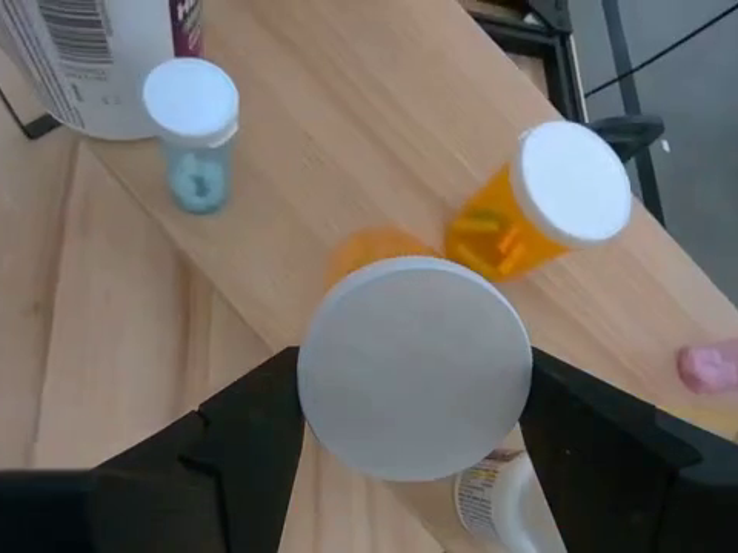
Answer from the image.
Q: hey, quick one: which side does the small white bottle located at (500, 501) need to scoot toward to be centred horizontally in the picture?
[1] right
[2] left
A: 2
Q: The orange vial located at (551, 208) won't move. To reach it, does the white cap located at (189, 89) go up or down in the image?
[1] up
[2] down
A: 2
Q: To put the white cap located at (189, 89) where the small white bottle is, should it go right or left in the photo?
[1] left
[2] right
A: 2
Q: Does the white cap located at (189, 89) span less than 4.9 cm in width?
[1] Yes
[2] No
A: 1
